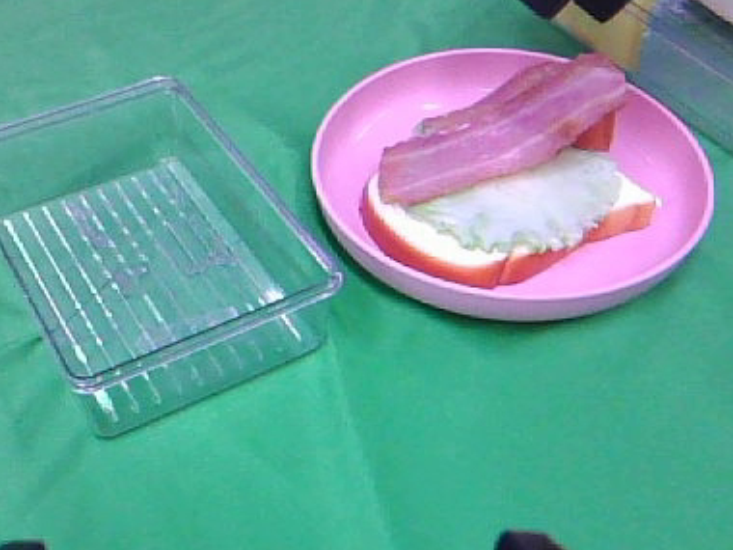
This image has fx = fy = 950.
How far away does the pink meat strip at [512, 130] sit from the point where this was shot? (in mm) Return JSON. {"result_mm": 502}
